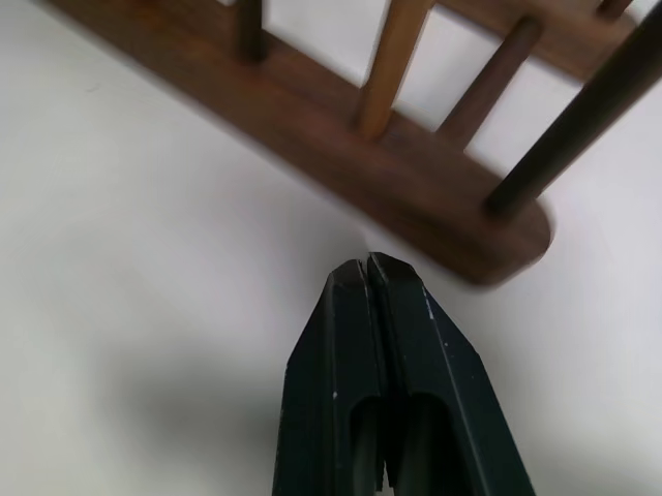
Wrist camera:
- I need the depth offset of the spot at 240,351 relative to the spot at 389,321, please. Answer in meters.
- approximately 0.031m
- I want to know how far the spot at 218,250 is from the camera. Answer in meters.
- approximately 0.108m
- which is nearer, the spot at 224,330 or the spot at 433,315
- the spot at 433,315
- Is it the case that the spot at 559,20 is closer to the camera than the spot at 293,73? Answer yes or no.
- no
- How far does the spot at 240,351 sit from the spot at 433,315, in meters?
- approximately 0.050m
